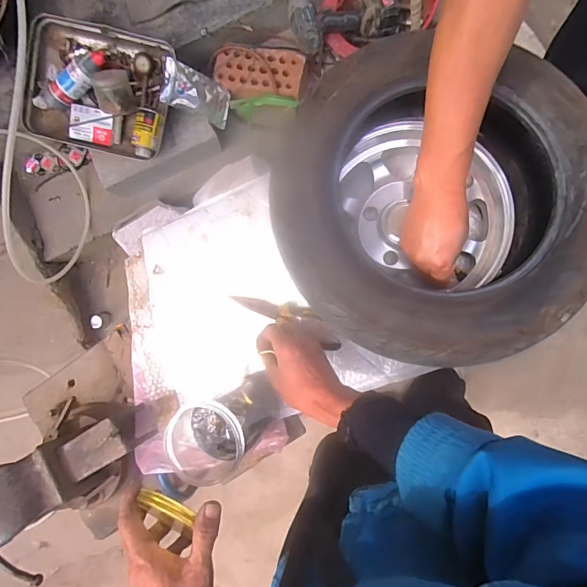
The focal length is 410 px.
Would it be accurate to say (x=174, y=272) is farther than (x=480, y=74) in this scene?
Yes

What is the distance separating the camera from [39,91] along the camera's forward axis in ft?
3.37

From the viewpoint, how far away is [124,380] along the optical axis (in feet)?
2.31

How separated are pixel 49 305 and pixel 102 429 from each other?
0.81 metres

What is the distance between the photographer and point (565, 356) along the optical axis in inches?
49.35

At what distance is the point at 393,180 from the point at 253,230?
23.2cm

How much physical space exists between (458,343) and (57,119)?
44.74 inches

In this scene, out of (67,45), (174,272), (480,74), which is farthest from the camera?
(67,45)

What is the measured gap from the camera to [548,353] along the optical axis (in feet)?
4.11

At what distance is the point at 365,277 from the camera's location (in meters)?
0.46

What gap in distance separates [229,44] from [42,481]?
1.04 meters

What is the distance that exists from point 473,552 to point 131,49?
119.6cm

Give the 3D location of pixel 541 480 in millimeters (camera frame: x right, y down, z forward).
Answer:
(183, 138, 303)

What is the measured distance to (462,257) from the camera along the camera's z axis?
1.871 feet

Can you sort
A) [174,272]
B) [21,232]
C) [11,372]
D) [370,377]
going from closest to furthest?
[370,377] → [174,272] → [21,232] → [11,372]

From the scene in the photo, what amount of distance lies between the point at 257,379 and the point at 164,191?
738mm

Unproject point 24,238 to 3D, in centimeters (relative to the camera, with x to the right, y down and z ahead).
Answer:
(-76.2, -15.6, 116.3)

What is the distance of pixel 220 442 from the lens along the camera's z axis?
0.56 m

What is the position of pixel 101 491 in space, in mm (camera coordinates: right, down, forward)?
(-305, 314, 651)

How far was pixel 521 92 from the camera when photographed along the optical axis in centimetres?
48.6

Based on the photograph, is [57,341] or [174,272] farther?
[57,341]

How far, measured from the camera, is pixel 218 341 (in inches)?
26.80

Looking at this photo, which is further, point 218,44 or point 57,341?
point 57,341
